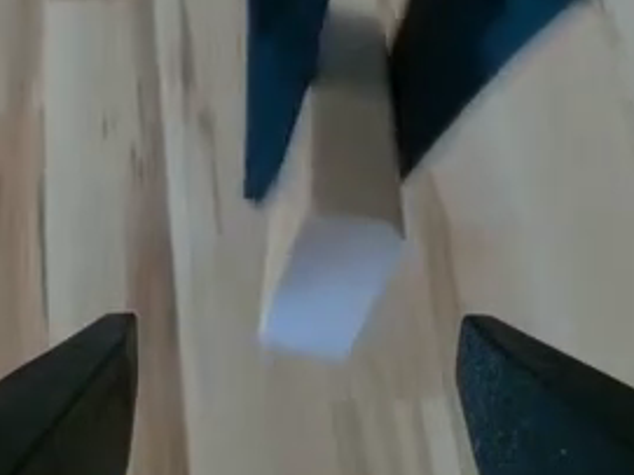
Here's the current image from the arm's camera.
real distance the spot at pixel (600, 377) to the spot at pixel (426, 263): 18.8cm.
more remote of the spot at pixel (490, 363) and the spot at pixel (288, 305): The spot at pixel (288, 305).
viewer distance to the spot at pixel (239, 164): 28.0cm.
